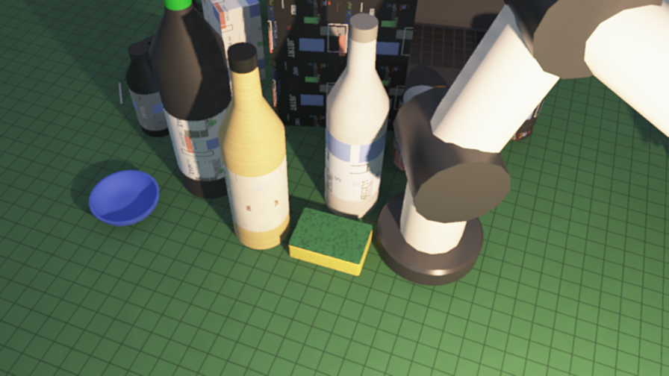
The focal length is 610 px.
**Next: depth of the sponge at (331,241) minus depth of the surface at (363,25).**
14.9 cm

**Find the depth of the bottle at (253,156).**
67.9 cm

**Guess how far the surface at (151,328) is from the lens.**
74.6 cm

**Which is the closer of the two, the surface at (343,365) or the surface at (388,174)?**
the surface at (343,365)

